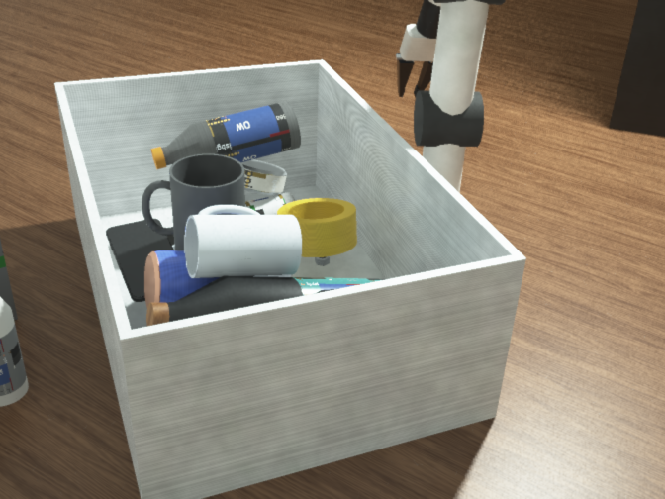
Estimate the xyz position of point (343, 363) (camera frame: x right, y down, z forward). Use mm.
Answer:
(11, 113, 798)

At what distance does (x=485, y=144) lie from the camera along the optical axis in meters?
1.562

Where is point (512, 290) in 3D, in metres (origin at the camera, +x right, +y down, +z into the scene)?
(0.186, 0.043, 0.831)

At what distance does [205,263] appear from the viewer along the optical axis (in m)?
0.862

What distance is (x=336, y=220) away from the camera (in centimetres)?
105.1

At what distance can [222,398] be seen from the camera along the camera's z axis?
76.4 centimetres

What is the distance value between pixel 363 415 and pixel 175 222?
34.7 centimetres

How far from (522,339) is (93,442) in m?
0.542

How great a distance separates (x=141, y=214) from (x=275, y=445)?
0.581m

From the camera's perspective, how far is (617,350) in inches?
40.95

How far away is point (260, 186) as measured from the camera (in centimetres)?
117.7

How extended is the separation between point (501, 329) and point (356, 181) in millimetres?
418

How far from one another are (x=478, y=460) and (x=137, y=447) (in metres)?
0.362

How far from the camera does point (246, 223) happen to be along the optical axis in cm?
88.4

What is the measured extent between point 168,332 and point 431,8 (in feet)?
2.803

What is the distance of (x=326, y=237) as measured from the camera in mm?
1053

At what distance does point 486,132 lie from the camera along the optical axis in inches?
63.37

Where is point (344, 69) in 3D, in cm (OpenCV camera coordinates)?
(2.9, -41.6, 187.4)
